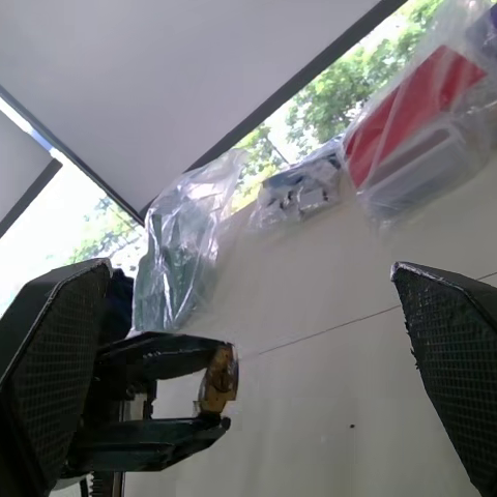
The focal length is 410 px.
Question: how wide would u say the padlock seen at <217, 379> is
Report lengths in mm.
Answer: The padlock seen at <217, 379>: about 14 mm.

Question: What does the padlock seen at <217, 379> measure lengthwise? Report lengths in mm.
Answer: Probably 28 mm.

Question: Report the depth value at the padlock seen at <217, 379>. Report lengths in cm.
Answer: Roughly 15.9 cm from the viewpoint.

